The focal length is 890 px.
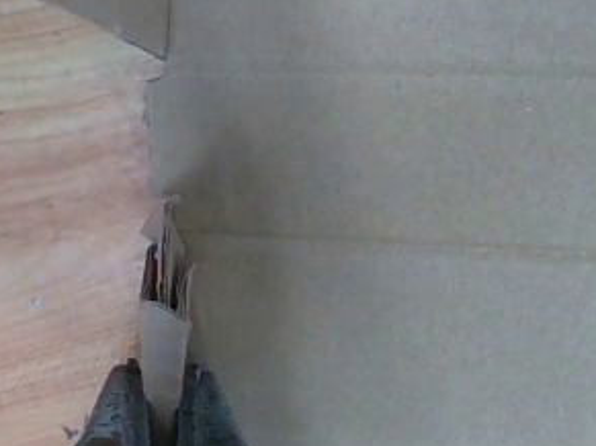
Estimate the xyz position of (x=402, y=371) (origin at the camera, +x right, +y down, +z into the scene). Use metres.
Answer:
(0.016, 0.024, 0.146)

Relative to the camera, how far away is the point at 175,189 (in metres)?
0.141

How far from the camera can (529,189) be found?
137mm

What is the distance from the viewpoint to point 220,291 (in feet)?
0.476

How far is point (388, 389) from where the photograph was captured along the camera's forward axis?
14.7 cm

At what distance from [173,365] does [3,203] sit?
1.62 inches

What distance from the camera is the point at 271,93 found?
136 millimetres

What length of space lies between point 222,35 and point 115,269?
1.66 inches

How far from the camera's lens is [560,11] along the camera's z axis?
130 millimetres

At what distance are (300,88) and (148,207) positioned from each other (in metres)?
0.031

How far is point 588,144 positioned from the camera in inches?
5.30

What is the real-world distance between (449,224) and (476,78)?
0.022m

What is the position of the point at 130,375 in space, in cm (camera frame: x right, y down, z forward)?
(-2.7, 2.4, 13.7)

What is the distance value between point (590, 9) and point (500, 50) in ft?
0.041

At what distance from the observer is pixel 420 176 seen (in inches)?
5.42

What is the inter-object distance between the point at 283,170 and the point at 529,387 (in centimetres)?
5.2

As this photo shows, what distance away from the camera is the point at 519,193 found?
13.7cm

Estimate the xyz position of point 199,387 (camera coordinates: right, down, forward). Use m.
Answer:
(-0.015, 0.025, 0.130)
